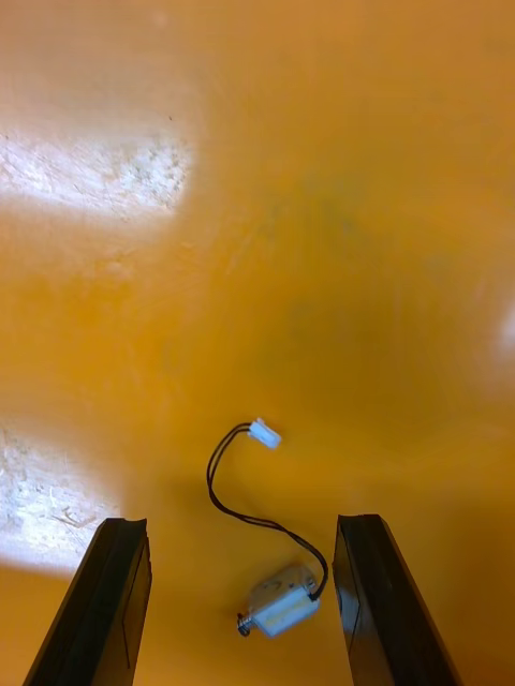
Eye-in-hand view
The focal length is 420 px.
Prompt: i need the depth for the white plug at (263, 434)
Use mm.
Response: approx. 123 mm

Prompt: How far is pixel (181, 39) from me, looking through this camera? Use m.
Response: approx. 0.104 m

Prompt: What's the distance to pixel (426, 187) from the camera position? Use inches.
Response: approx. 4.4 in

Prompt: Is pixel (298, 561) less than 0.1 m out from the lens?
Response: no

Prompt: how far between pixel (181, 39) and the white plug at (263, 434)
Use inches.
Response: approx. 4.2 in

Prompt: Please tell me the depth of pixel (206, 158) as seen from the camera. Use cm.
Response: approx. 10.9 cm

